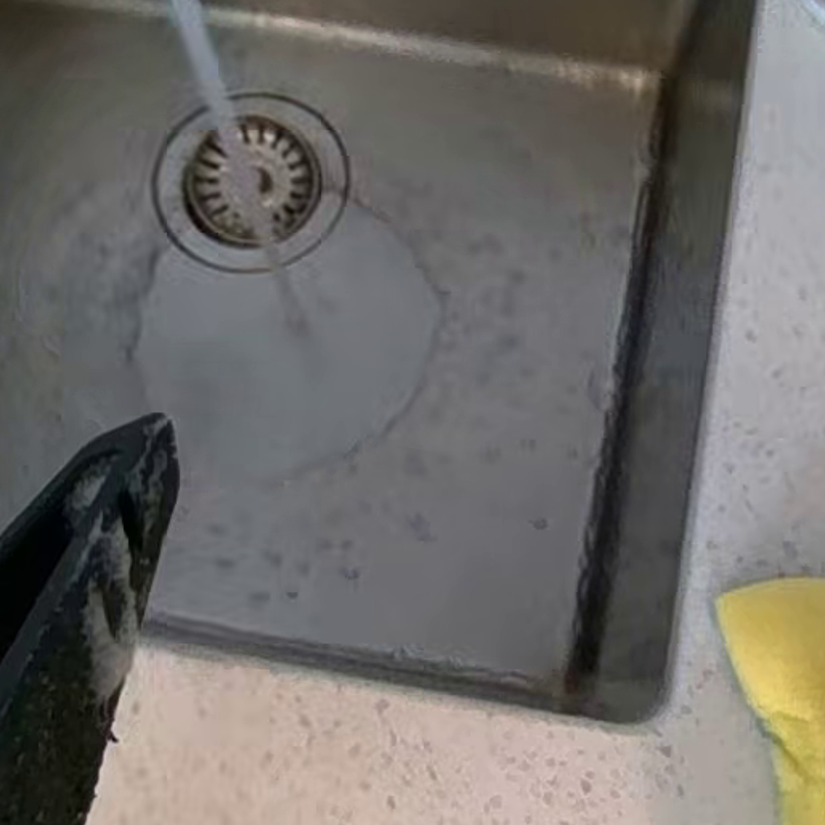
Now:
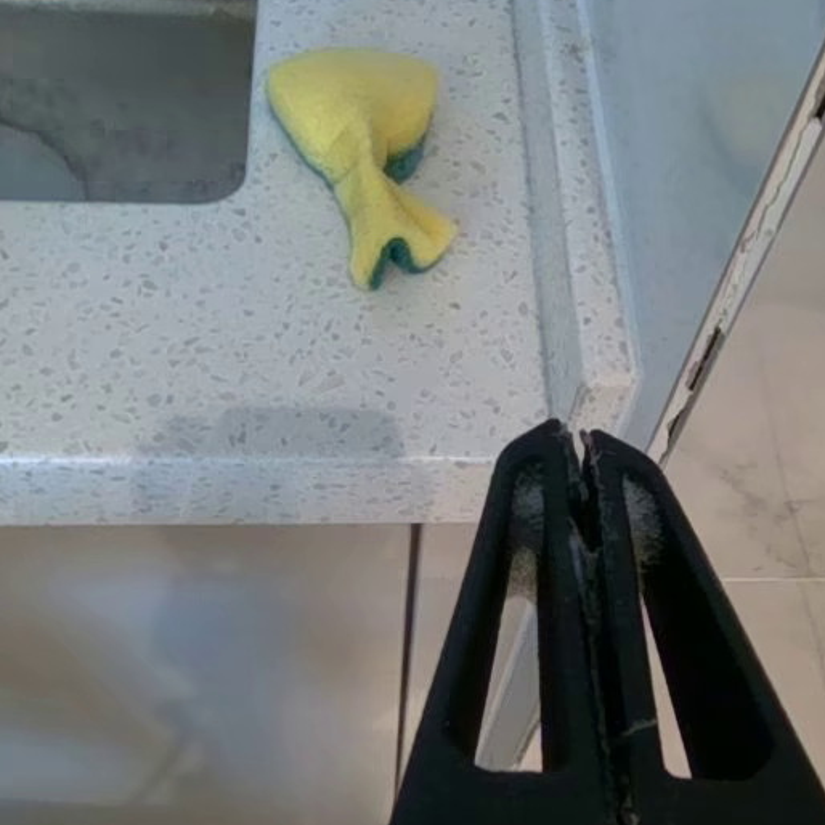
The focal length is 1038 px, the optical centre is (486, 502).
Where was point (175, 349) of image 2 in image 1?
out of view
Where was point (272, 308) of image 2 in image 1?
out of view
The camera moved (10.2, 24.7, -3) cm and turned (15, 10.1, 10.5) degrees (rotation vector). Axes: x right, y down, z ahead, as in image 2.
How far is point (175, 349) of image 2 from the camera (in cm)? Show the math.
In image 1: out of view, so can't triangulate
Depth by eye ≈ 30.3 cm
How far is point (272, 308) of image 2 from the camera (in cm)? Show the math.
In image 1: out of view, so can't triangulate
Depth by eye ≈ 31.3 cm
